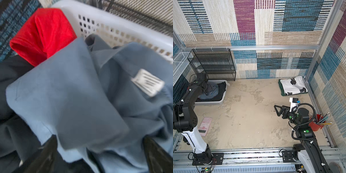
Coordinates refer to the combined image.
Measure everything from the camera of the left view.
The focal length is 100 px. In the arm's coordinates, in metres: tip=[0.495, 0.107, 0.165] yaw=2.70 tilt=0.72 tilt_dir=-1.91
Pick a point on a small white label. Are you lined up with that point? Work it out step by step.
Small white label: at (148, 82)
Spot straight below the gripper: (101, 134)
Offset right in the picture ≈ 0.048 m
Offset up in the picture ≈ 0.050 m
Picture right, in the arm's axes = (cos(yaw), sin(yaw)) = (cos(2.70), sin(2.70)) = (-0.904, 0.427)
Picture up, in the arm's axes = (-sin(yaw), cos(yaw)) = (-0.427, -0.904)
Move = offset right · picture right + offset up · picture up = 0.048 · (-0.904, 0.427) + 0.050 · (-0.427, -0.904) = (-0.065, -0.025) m
New position = tip + move = (0.495, 0.107) + (-0.065, -0.025) = (0.430, 0.082) m
Distance to move = √((-0.065)² + (-0.025)²) = 0.070 m
Lined up (within 0.02 m)? 0.070 ≥ 0.02, so no
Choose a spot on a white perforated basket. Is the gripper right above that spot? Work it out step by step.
White perforated basket: at (139, 37)
Spot straight below the gripper: (101, 134)
Offset right in the picture ≈ 0.064 m
Offset up in the picture ≈ 0.134 m
Picture right, in the arm's axes = (cos(yaw), sin(yaw)) = (cos(2.70), sin(2.70)) = (-0.904, 0.427)
Picture up, in the arm's axes = (-sin(yaw), cos(yaw)) = (-0.427, -0.904)
Move = offset right · picture right + offset up · picture up = 0.064 · (-0.904, 0.427) + 0.134 · (-0.427, -0.904) = (-0.115, -0.094) m
New position = tip + move = (0.495, 0.107) + (-0.115, -0.094) = (0.380, 0.013) m
Distance to move = √((-0.115)² + (-0.094)²) = 0.149 m
Lined up (within 0.02 m)? 0.149 ≥ 0.02, so no
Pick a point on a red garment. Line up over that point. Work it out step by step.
Red garment: at (41, 34)
Spot straight below the gripper: (101, 134)
Offset right in the picture ≈ -0.108 m
Offset up in the picture ≈ 0.154 m
Picture right, in the arm's axes = (cos(yaw), sin(yaw)) = (cos(2.70), sin(2.70)) = (-0.904, 0.427)
Picture up, in the arm's axes = (-sin(yaw), cos(yaw)) = (-0.427, -0.904)
Move = offset right · picture right + offset up · picture up = -0.108 · (-0.904, 0.427) + 0.154 · (-0.427, -0.904) = (0.032, -0.185) m
New position = tip + move = (0.495, 0.107) + (0.032, -0.185) = (0.527, -0.078) m
Distance to move = √(0.032² + (-0.185)²) = 0.188 m
Lined up before the move (within 0.02 m)? 0.188 ≥ 0.02, so no
